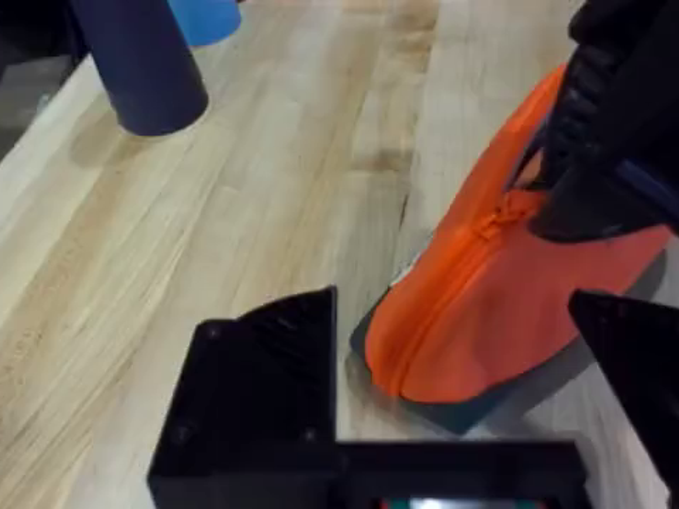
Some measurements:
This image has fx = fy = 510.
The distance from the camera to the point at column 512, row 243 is 20.3 cm.
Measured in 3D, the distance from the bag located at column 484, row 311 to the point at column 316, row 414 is 11.3 cm.
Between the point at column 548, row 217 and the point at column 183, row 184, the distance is 28.3 cm.
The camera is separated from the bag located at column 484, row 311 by 21.4 cm.
